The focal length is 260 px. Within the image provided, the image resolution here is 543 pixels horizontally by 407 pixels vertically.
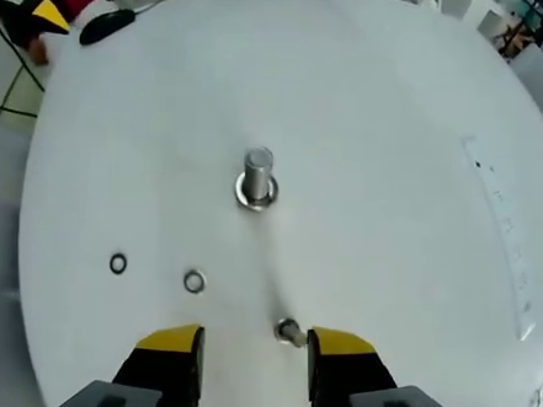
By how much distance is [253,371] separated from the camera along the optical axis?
0.570ft

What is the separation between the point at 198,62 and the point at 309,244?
0.845 ft

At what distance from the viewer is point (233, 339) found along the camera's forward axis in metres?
0.18

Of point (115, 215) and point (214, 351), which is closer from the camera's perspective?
point (214, 351)

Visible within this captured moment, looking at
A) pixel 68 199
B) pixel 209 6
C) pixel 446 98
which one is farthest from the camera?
pixel 209 6

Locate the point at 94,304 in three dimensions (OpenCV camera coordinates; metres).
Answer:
(-0.153, 0.087, 0.177)

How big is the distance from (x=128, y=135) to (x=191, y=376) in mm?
248

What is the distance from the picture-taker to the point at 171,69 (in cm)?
28.2

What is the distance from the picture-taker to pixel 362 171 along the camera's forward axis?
0.815 ft

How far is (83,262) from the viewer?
0.19 m

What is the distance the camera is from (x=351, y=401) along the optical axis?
5.3cm

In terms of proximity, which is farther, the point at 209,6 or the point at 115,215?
the point at 209,6

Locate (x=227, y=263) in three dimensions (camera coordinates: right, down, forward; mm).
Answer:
(-35, 48, 204)

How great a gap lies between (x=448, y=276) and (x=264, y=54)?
1.110 ft

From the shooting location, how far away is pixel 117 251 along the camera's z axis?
0.646 ft

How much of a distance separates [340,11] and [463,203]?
39.2cm

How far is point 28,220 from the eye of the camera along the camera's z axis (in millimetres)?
194

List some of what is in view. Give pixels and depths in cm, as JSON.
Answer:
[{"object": "small bolt", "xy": [287, 331], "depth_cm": 18.5}]
